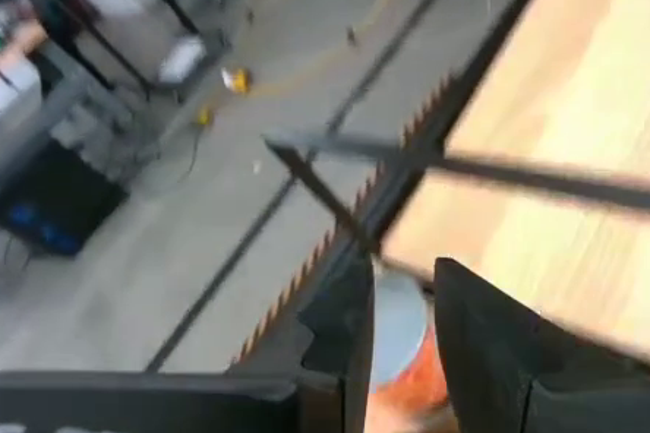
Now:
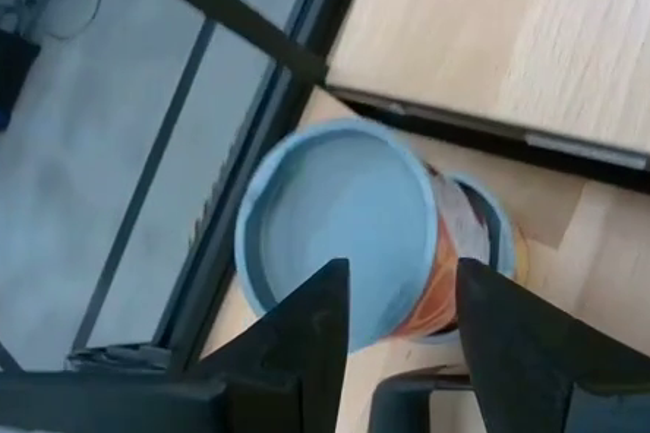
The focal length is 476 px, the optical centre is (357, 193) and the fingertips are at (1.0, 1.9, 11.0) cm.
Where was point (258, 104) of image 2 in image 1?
[317, 262]
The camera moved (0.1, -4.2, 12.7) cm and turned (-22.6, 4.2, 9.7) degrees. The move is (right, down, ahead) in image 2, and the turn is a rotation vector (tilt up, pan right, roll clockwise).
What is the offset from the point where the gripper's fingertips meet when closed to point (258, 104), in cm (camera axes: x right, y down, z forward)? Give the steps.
Match in image 1: (317, 262)
Lens distortion: small
With the camera's turn undone = (317, 262) rotated by (22.6, -4.2, -9.7) degrees = (276, 81)
Disparity in y = 81 − 104 = -23 px
Pixels from centre = 81 − 193 = -112 px
Depth = (focal length × move down − pixels from centre × move ahead) / disparity = (476 × (-4.2) − (-112) × 12.7) / (-23) = (-1999.2 − (-1422.4)) / (-23) = -576.8 / (-23) = 25.1 cm
Right of the camera = (x − centre x) × depth / focal length = (258 − 357) × 25.1 / 476 = -5.2 cm
Down from the camera = (y − centre y) × depth / focal length = (104 − 193) × 25.1 / 476 = -4.7 cm
Offset = (right, down, depth) − fingertips = (-5.2, -4.7, 25.1) − (1.0, 1.9, 11.0) = (-6.2, -6.6, 14.1) cm
If I closed now, would that point be between the fingertips? no
